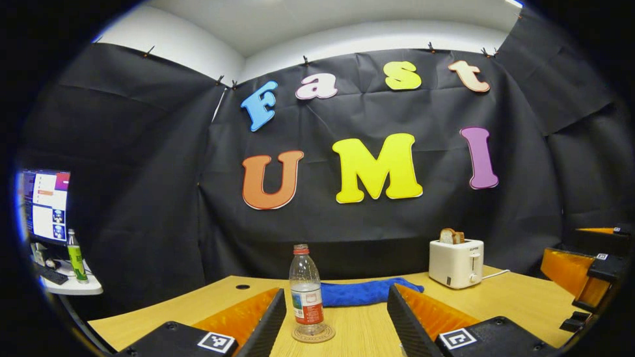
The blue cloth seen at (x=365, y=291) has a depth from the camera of 49 centimeters.
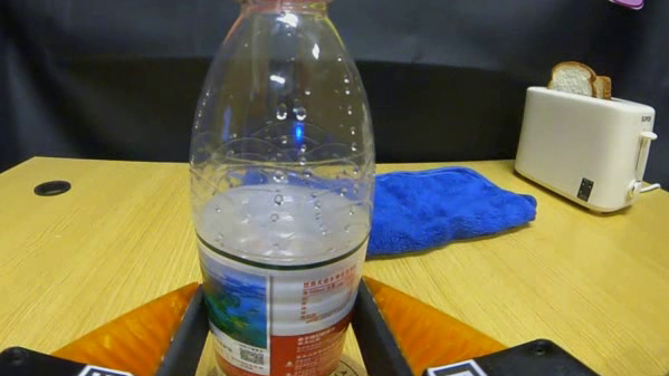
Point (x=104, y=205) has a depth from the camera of 34 centimeters.
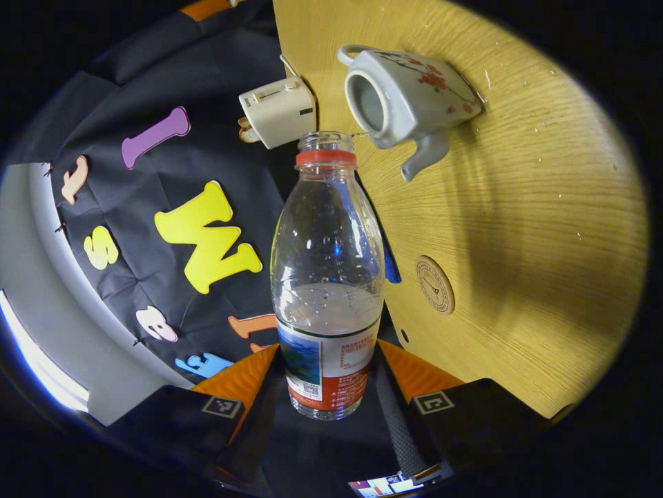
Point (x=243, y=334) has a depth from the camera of 76 centimeters.
